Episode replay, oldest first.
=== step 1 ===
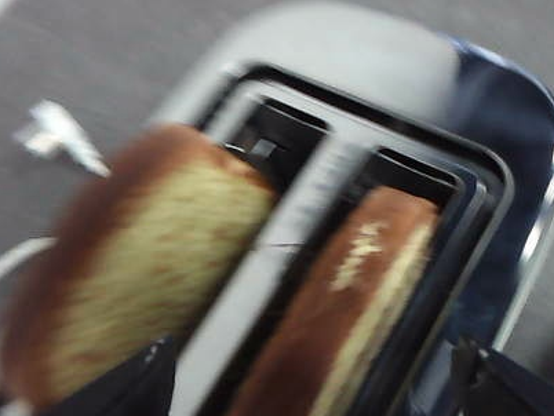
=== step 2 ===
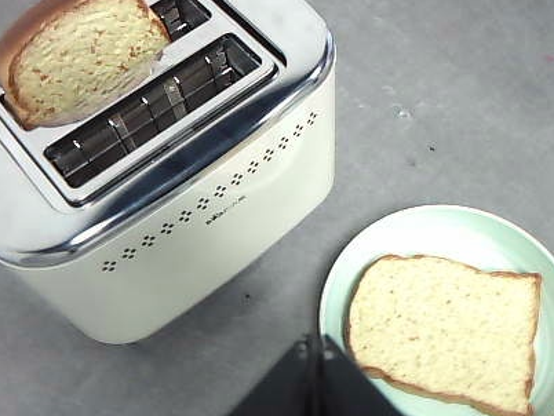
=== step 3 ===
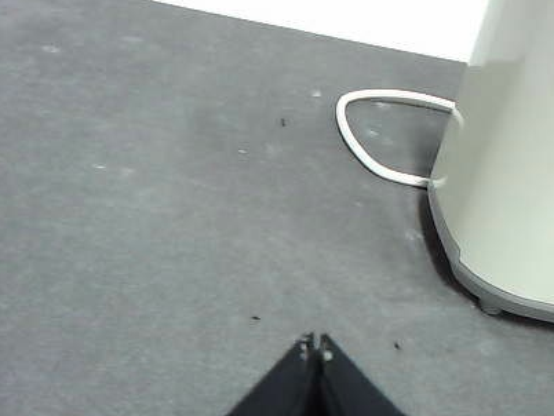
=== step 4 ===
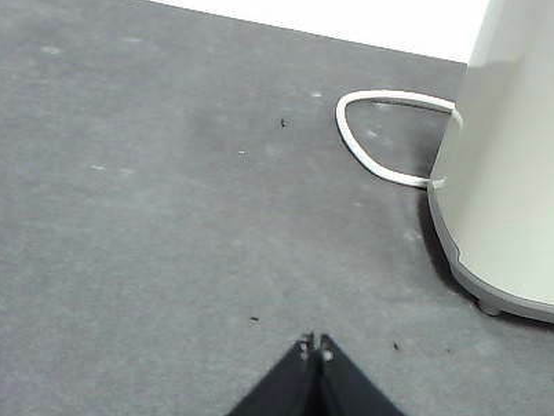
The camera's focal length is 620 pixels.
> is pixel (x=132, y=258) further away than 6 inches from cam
yes
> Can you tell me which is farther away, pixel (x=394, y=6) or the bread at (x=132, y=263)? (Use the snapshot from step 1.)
pixel (x=394, y=6)
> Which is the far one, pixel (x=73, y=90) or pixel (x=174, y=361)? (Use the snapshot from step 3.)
pixel (x=73, y=90)
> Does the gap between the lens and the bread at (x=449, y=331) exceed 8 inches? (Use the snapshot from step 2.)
yes
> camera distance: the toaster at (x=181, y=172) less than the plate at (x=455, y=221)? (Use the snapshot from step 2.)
yes
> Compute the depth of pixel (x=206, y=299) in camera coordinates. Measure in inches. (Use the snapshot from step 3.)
12.8
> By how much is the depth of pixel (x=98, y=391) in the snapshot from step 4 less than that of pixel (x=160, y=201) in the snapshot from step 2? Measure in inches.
3.8
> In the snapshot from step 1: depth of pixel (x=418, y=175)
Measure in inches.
8.9
